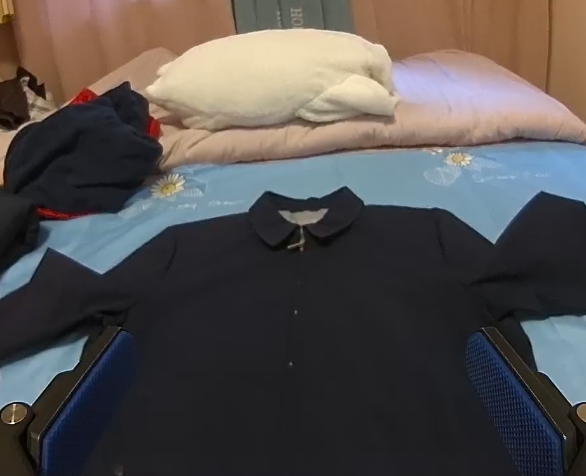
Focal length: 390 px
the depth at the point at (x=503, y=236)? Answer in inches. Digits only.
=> 16.8
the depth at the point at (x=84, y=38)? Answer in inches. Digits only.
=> 51.7
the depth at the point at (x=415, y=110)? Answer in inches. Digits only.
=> 31.7
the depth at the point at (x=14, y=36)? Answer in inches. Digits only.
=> 49.4
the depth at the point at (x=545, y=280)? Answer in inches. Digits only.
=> 15.3
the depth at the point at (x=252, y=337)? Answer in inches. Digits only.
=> 17.0
